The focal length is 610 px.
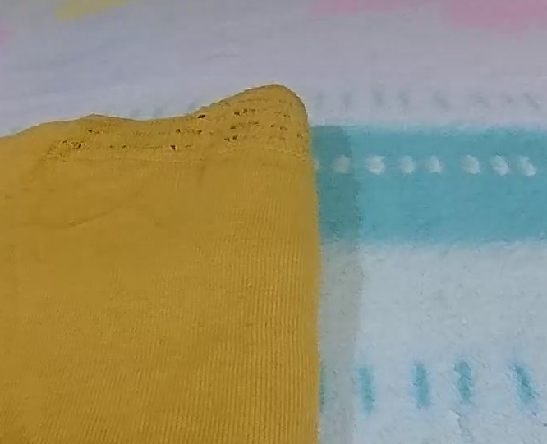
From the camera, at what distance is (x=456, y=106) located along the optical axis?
13.59 inches

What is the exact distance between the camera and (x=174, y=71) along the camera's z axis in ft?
1.377

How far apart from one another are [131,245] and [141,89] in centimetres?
18.8

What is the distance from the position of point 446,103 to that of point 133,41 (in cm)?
25.8

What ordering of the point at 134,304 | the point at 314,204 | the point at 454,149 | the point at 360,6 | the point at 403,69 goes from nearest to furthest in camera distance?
the point at 134,304
the point at 314,204
the point at 454,149
the point at 403,69
the point at 360,6

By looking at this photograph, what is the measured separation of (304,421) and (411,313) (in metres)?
0.068

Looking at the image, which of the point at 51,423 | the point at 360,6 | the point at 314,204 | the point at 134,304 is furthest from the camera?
the point at 360,6

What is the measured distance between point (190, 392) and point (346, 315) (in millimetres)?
68

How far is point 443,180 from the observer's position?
0.289m

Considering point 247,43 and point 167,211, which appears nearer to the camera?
point 167,211

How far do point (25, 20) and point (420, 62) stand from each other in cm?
39.4

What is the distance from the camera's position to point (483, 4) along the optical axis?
1.574 ft

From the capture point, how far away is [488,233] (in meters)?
0.255

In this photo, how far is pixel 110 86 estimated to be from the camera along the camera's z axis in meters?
0.413

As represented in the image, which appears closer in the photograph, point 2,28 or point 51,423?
point 51,423

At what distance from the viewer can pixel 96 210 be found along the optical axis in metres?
0.269

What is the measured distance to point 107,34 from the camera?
49.5 cm

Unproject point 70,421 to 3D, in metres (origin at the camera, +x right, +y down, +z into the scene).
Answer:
(-0.067, 0.063, 0.183)

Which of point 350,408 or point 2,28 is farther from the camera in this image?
point 2,28

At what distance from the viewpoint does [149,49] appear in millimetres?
459

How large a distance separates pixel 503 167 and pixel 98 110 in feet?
0.818

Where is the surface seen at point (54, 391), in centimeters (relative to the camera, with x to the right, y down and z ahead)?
(-7.5, 5.5, 19.3)

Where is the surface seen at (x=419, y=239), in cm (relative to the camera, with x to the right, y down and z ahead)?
(6.2, 0.6, 25.6)
